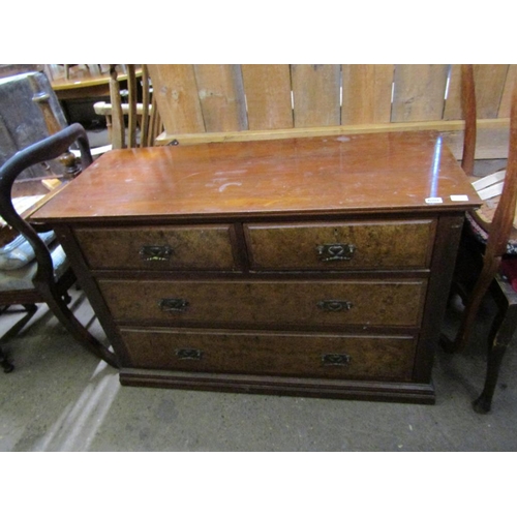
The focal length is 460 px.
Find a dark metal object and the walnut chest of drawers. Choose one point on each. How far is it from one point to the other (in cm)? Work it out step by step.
Dark metal object: pixel (336, 251), depth ≈ 121.6 cm
Walnut chest of drawers: pixel (271, 263), depth ≈ 127.8 cm
Difference in the image plane ≈ 17.5 cm
Depth difference = 127.8 - 121.6 = 6.2 cm
Distance = √(difference in the image plane² + depth difference²) = √(17.5² + 6.2²) = 18.6 cm
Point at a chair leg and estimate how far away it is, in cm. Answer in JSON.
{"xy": [473, 308], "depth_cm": 139.0}
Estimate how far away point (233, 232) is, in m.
1.23
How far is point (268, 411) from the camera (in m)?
1.59
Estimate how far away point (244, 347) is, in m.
1.52
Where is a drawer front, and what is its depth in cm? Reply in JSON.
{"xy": [266, 301], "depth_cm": 137.5}
